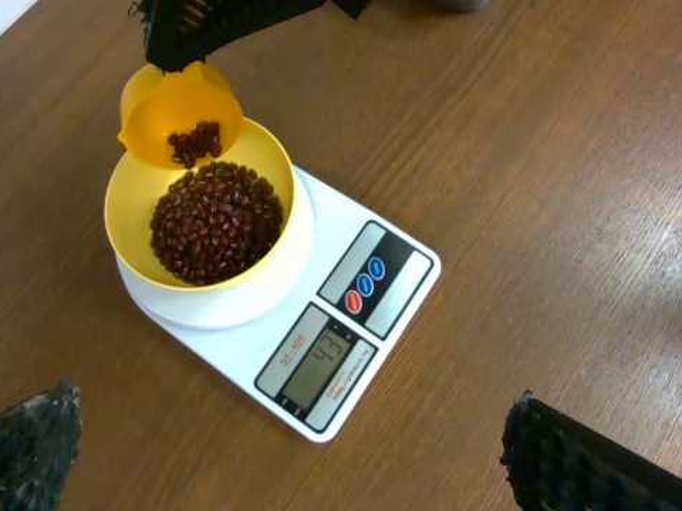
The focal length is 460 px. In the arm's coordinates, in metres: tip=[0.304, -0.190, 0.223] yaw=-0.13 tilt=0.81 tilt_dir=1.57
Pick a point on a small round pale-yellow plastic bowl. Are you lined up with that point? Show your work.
Small round pale-yellow plastic bowl: at (216, 227)
Where the gripper would land if lowered straight down: (341, 423)
Offset right in the picture ~ -0.078 m
Offset up in the picture ~ 0.123 m
Picture right, in the arm's axes = (cos(yaw), sin(yaw)) = (cos(-0.13), sin(-0.13)) = (0.992, -0.130)
Picture up, in the arm's axes = (-sin(yaw), cos(yaw)) = (0.130, 0.992)
Move = offset right * picture right + offset up * picture up = -0.078 * (0.992, -0.130) + 0.123 * (0.130, 0.992) = (-0.061, 0.132) m
New position = tip + move = (0.304, -0.190) + (-0.061, 0.132) = (0.243, -0.058) m
Distance to move = sqrt((-0.061)**2 + 0.132**2) = 0.145 m
Lined up (within 0.02 m)? 0.145 >= 0.02, so no
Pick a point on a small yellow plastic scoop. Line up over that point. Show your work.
Small yellow plastic scoop: at (182, 121)
Where the gripper would land if lowered straight down: (341, 423)
Offset right in the picture ~ -0.074 m
Offset up in the picture ~ 0.150 m
Picture right, in the arm's axes = (cos(yaw), sin(yaw)) = (cos(-0.13), sin(-0.13)) = (0.992, -0.130)
Picture up, in the arm's axes = (-sin(yaw), cos(yaw)) = (0.130, 0.992)
Move = offset right * picture right + offset up * picture up = -0.074 * (0.992, -0.130) + 0.150 * (0.130, 0.992) = (-0.054, 0.158) m
New position = tip + move = (0.304, -0.190) + (-0.054, 0.158) = (0.250, -0.032) m
Distance to move = sqrt((-0.054)**2 + 0.158**2) = 0.167 m
Already lined up (within 0.02 m)? 0.167 >= 0.02, so no
